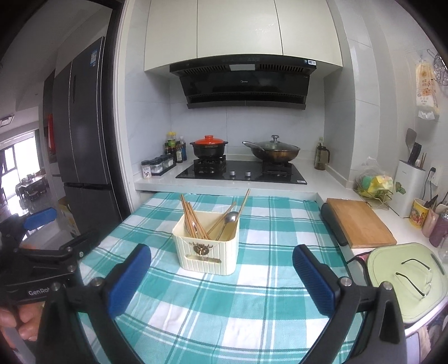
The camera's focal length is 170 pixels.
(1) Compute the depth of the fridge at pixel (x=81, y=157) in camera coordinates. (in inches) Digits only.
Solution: 36.3
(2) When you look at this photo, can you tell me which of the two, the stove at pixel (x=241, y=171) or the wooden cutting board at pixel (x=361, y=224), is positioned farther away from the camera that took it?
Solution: stove
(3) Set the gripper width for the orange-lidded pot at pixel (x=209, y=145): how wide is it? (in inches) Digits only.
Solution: 8.0
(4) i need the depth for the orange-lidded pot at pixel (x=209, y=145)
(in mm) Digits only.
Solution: 1014
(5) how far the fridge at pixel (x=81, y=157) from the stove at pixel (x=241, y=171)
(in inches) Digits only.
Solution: 45.2
